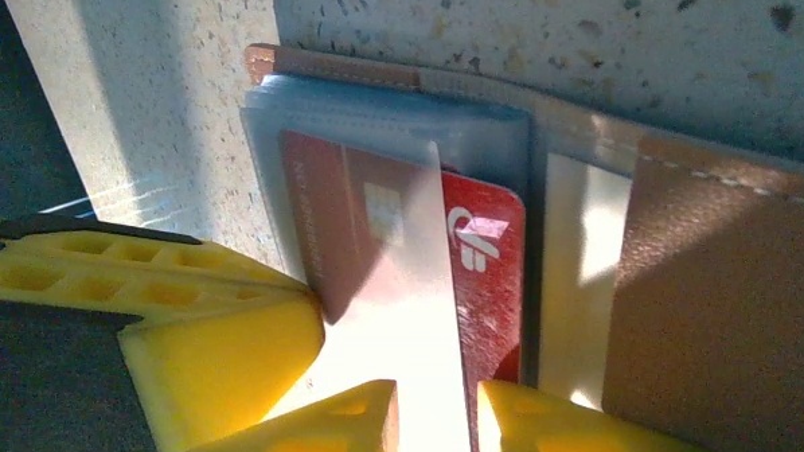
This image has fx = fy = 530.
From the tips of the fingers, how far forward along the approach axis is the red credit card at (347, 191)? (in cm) 2.0 centimetres
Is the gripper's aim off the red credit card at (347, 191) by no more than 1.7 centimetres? No
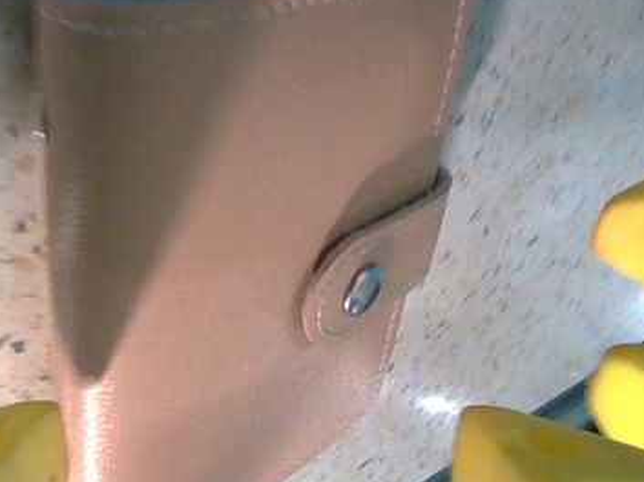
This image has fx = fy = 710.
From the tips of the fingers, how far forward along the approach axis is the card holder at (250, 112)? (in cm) 1.8 centimetres
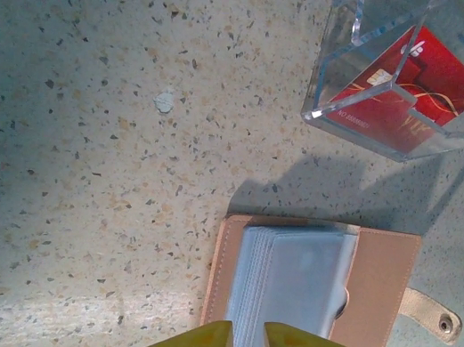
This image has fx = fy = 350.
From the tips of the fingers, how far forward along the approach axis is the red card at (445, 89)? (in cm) 12.1 centimetres
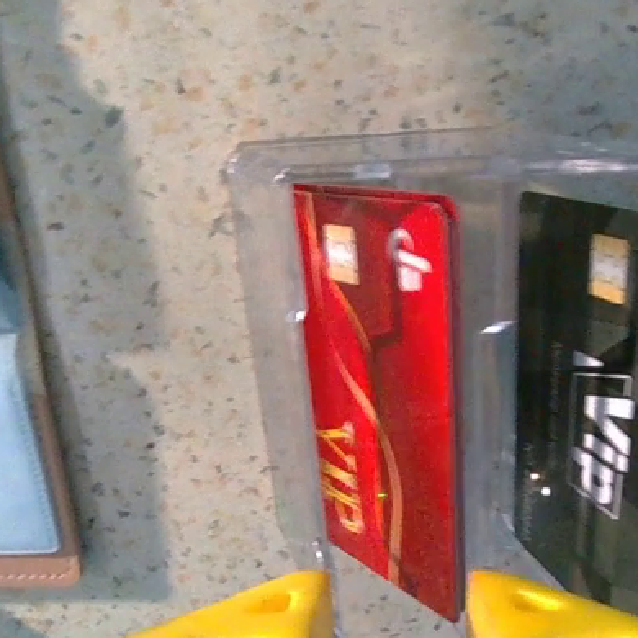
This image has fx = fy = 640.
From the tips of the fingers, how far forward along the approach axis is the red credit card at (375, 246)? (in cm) 4.3 centimetres
